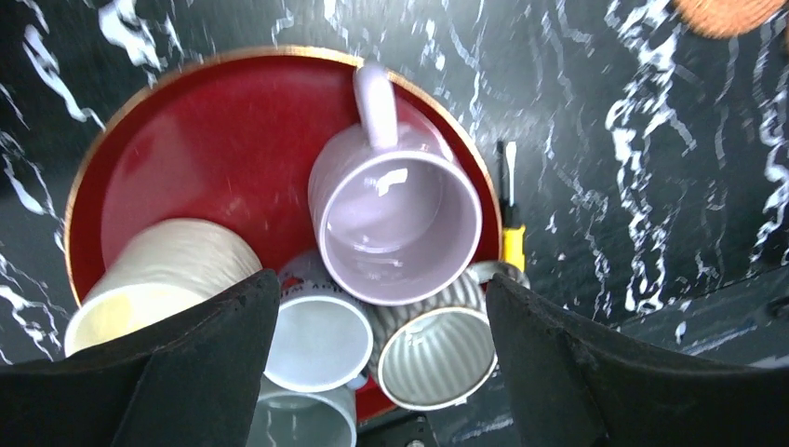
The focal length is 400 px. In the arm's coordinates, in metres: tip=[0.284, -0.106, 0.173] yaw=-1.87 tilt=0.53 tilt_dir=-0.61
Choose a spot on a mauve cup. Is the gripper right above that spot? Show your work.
Mauve cup: at (395, 211)
Where the gripper would land: (346, 178)
Error right in the image ~ 0.035 m
Error up in the image ~ -0.026 m
Image right, in the arm's axes = (cos(yaw), sin(yaw)) = (cos(-1.87), sin(-1.87)) = (-0.295, -0.956)
Image up, in the arm's axes = (-sin(yaw), cos(yaw)) = (0.956, -0.295)
Move = error right * image right + error up * image up = 0.035 * (-0.295, -0.956) + (-0.026) * (0.956, -0.295) = (-0.035, -0.026) m
Goal = tip + move = (0.284, -0.106) + (-0.035, -0.026) = (0.249, -0.132) m
Length of the move = sqrt((-0.035)**2 + (-0.026)**2) = 0.044 m
Lined up (within 0.02 m)? 0.044 >= 0.02, so no
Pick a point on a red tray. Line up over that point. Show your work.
Red tray: at (204, 153)
Where the gripper would land: (346, 178)
Error right in the image ~ -0.094 m
Error up in the image ~ 0.019 m
Image right, in the arm's axes = (cos(yaw), sin(yaw)) = (cos(-1.87), sin(-1.87)) = (-0.295, -0.956)
Image up, in the arm's axes = (-sin(yaw), cos(yaw)) = (0.956, -0.295)
Move = error right * image right + error up * image up = -0.094 * (-0.295, -0.956) + 0.019 * (0.956, -0.295) = (0.046, 0.084) m
Goal = tip + move = (0.284, -0.106) + (0.046, 0.084) = (0.330, -0.022) m
Length of the move = sqrt(0.046**2 + 0.084**2) = 0.096 m
Lined up to begin with (within 0.02 m)? 0.096 >= 0.02, so no
